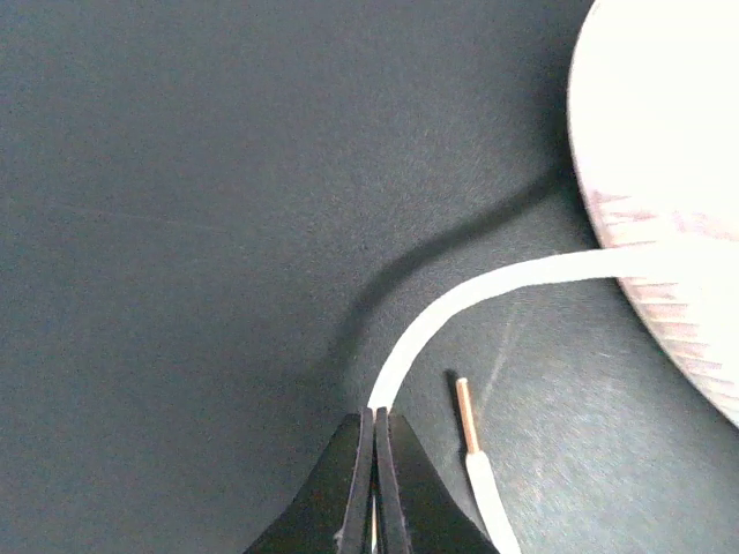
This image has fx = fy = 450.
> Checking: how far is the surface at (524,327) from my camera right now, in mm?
Somewhere near 114 millimetres.
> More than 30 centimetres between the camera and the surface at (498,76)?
no
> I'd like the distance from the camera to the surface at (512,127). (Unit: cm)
11.6 centimetres.
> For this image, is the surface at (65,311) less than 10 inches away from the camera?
yes
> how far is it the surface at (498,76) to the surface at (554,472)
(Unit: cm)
I get 10.2 centimetres.
